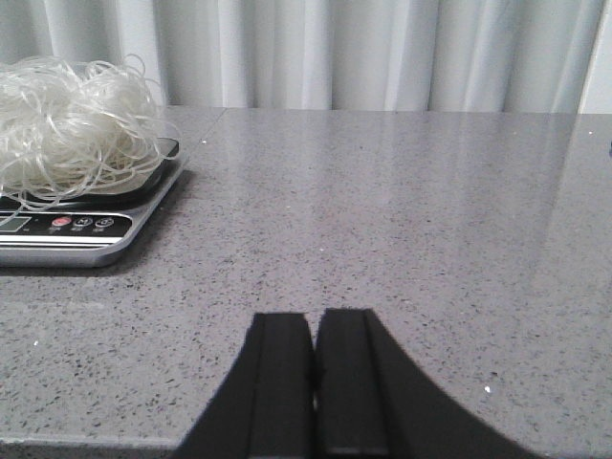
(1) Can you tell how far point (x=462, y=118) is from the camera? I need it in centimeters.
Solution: 71.2 cm.
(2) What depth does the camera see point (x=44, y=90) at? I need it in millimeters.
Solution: I'd estimate 345 mm.
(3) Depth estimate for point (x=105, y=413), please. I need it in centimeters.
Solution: Its depth is about 20.8 cm.
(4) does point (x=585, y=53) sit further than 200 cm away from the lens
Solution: no
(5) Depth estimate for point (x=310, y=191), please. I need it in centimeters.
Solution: Somewhere near 43.9 cm.
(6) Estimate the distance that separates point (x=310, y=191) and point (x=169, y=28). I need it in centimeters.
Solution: Approximately 44.4 cm.
